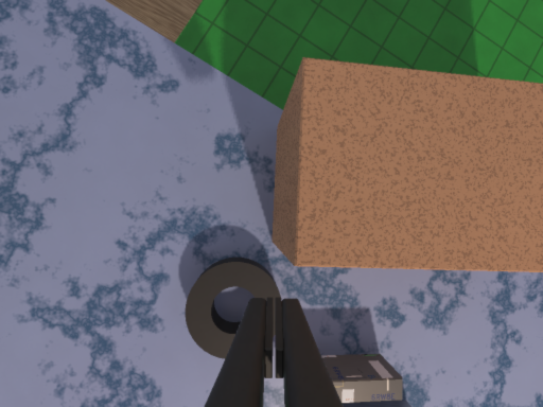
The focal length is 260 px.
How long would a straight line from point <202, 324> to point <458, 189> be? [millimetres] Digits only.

168

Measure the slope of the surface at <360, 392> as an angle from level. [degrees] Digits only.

0

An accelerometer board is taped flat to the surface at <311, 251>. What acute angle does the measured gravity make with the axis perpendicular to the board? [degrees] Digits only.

0

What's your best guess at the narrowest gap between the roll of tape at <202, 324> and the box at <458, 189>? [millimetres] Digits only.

19

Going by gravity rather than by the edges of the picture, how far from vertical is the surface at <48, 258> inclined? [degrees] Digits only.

90

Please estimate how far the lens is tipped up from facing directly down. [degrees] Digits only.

6

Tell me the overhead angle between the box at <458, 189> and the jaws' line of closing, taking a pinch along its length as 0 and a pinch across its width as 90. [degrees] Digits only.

2

